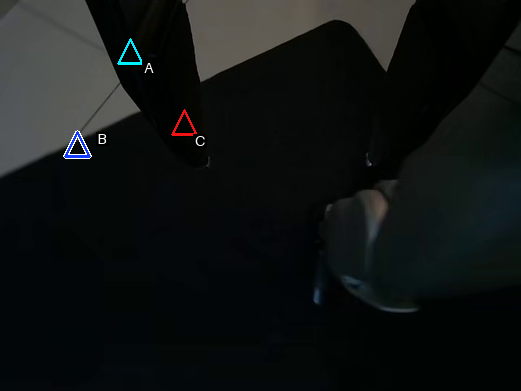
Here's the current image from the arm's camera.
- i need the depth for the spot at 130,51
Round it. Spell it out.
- six centimetres
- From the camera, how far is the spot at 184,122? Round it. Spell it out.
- eight centimetres
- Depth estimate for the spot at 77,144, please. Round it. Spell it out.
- fifty-eight centimetres
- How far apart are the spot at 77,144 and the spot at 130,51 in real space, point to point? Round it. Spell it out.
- sixty centimetres
